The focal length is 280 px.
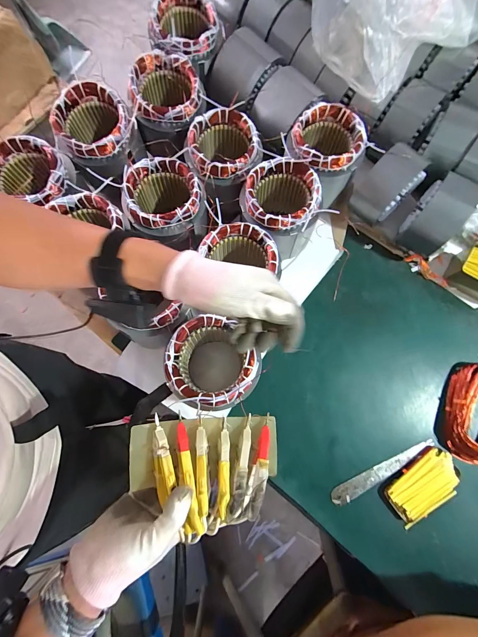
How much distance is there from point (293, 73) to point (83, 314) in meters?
0.690

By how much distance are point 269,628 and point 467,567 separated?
0.566 metres

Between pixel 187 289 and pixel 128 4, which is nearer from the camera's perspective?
pixel 187 289

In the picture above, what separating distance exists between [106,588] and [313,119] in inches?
31.03

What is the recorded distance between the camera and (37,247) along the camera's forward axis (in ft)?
0.901

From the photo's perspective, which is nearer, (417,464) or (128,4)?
(417,464)

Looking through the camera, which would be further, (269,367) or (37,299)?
(37,299)

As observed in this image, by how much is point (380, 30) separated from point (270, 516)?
165.5cm

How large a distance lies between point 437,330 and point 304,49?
2.308 feet

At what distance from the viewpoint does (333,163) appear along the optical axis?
0.536 m

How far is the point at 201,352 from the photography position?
23.03 inches

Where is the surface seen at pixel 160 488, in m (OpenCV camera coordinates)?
(-0.089, 0.195, 0.319)

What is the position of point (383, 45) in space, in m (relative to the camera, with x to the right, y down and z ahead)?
(0.260, -0.490, 0.502)

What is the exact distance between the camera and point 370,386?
1.878ft

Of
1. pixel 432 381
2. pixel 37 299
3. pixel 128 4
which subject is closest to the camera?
pixel 432 381

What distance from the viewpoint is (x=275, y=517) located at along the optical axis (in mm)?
1297

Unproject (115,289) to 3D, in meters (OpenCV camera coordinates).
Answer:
(-0.134, -0.032, 0.301)

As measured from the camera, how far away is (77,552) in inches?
11.18

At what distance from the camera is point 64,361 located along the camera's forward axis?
62.4 cm

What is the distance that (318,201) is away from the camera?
50.7 cm

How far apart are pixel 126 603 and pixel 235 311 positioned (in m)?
0.735

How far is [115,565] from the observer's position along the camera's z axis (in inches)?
10.42

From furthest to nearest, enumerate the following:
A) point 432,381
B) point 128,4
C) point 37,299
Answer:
point 128,4
point 37,299
point 432,381
